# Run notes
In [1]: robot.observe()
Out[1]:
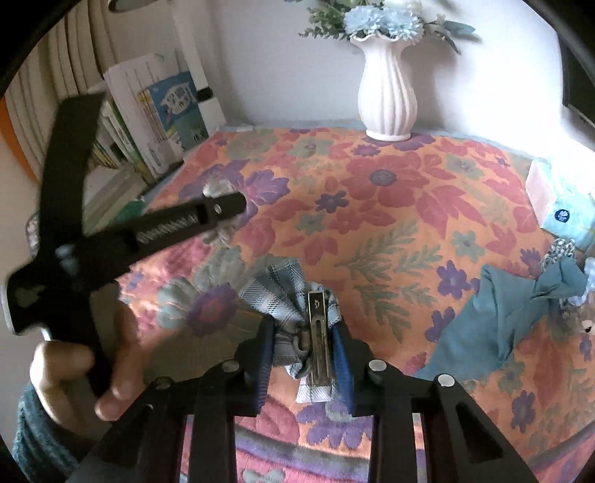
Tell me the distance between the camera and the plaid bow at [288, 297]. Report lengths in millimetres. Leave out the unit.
124
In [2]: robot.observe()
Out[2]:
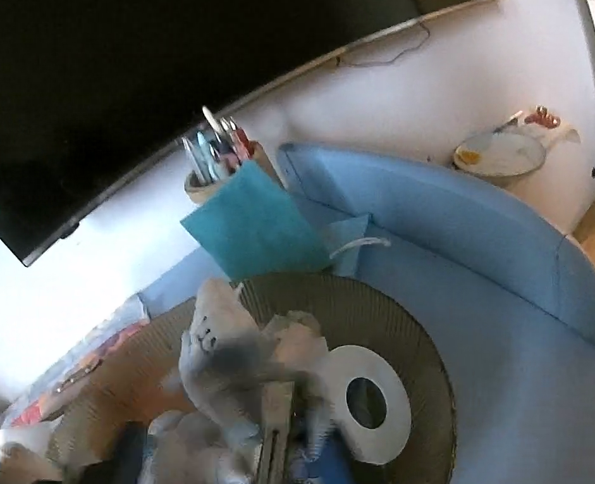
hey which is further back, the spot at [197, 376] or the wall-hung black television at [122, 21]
wall-hung black television at [122, 21]
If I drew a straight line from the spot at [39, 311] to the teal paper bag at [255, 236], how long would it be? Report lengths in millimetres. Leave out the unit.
340
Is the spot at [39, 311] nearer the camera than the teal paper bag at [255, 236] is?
No.
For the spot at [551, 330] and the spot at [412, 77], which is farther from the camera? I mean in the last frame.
spot at [412, 77]
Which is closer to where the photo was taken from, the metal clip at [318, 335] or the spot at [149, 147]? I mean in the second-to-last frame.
metal clip at [318, 335]
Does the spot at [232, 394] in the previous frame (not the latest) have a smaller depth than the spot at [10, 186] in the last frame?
Yes.
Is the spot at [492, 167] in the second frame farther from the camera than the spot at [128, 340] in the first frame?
Yes.
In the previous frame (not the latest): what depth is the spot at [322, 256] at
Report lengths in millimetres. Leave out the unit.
176
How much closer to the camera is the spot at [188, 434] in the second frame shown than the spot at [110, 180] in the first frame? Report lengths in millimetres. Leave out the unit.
112
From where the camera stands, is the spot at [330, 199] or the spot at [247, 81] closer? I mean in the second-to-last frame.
spot at [330, 199]
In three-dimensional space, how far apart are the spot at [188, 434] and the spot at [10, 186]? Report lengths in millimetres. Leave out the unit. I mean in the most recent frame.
311
